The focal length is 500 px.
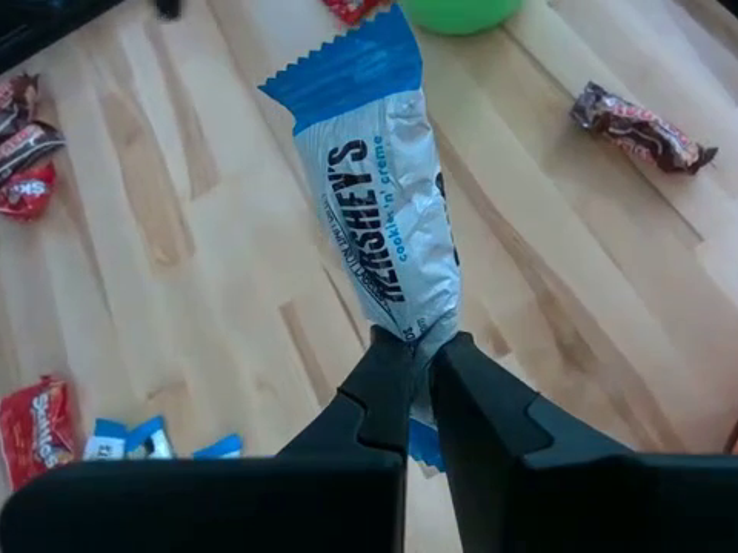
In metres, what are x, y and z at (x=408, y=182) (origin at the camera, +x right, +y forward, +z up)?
(0.007, 0.088, 0.017)

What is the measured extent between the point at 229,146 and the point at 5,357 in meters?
0.259

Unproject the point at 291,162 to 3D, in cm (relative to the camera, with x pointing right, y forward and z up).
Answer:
(-6.4, 41.8, 9.5)

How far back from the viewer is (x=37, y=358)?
420 mm

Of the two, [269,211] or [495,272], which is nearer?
[495,272]

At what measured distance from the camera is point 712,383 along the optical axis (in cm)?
28.8

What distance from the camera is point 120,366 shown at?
1.303 feet

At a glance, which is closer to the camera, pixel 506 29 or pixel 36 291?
pixel 506 29

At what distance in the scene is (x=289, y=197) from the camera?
407 millimetres

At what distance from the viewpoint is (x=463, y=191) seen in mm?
369

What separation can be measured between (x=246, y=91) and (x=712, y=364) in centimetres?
42.0

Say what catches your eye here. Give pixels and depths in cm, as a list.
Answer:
- light-blue-and-white candy bar [371, 194]: 8.9 cm

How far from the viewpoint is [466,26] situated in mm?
395

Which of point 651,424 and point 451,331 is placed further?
point 651,424

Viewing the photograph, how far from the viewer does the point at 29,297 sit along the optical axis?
17.46 inches

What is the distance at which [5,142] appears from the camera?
0.507 meters

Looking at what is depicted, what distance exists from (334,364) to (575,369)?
0.160m

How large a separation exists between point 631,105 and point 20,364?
51.2cm
